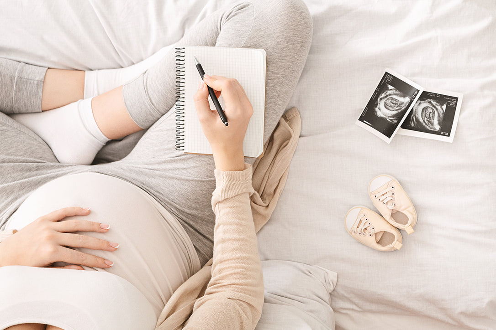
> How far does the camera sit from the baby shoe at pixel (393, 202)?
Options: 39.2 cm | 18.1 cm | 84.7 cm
84.7 cm
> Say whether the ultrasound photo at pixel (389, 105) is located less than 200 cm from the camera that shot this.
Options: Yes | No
Yes
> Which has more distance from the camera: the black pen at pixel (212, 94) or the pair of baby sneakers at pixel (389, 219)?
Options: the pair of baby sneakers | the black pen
the pair of baby sneakers
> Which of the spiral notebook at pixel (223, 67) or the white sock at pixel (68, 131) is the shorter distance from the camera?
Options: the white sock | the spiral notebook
the spiral notebook
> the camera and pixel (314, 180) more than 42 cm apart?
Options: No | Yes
Yes
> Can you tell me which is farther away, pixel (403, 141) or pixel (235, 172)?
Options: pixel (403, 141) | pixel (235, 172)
pixel (403, 141)
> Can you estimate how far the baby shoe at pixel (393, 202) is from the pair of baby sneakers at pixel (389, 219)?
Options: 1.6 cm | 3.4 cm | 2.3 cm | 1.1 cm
3.4 cm
